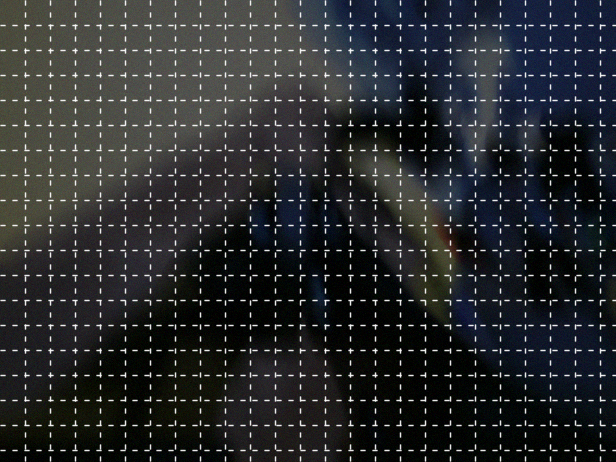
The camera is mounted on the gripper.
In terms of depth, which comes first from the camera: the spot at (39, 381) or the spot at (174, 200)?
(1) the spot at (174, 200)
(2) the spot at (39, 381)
(2) the spot at (39, 381)
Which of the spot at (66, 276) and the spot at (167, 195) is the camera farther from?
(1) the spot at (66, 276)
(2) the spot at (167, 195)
(2) the spot at (167, 195)
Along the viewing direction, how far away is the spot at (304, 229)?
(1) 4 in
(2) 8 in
(1) 4 in
